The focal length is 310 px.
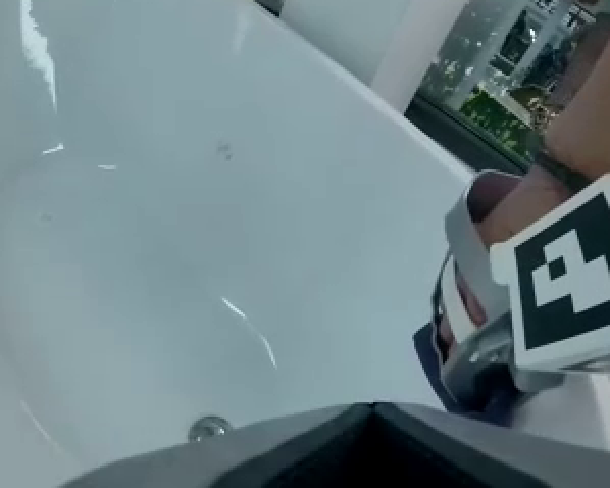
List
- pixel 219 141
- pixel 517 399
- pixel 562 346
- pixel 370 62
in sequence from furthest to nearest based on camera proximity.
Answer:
pixel 219 141 > pixel 370 62 > pixel 517 399 > pixel 562 346

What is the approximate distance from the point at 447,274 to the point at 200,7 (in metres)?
0.547

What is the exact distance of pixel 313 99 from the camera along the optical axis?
38.8 centimetres

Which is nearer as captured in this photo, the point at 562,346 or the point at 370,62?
the point at 562,346

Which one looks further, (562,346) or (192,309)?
(192,309)

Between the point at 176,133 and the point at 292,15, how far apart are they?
28.1 cm

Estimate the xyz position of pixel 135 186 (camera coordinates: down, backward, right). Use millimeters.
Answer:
(-111, -590, -333)

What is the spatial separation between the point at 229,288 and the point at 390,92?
38.9 cm

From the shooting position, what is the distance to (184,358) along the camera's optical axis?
0.491 meters

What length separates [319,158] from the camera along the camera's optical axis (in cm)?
40.5

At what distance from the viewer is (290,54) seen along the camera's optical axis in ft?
1.257

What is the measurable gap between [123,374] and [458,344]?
513mm

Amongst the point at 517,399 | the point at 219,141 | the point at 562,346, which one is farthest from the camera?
the point at 219,141

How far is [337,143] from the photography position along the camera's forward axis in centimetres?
38.4

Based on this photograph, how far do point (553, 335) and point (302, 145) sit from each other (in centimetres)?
38.2

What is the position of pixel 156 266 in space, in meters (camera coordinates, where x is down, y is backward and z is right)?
(0.039, -0.556, -0.272)

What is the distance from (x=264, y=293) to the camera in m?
0.480

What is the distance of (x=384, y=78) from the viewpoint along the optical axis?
1.147 feet

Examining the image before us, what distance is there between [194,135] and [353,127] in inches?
11.29

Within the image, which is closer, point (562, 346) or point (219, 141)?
point (562, 346)

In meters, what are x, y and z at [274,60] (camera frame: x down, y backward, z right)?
(-0.253, -0.402, -0.051)

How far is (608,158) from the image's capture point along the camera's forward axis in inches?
3.89

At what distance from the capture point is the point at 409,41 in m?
0.314
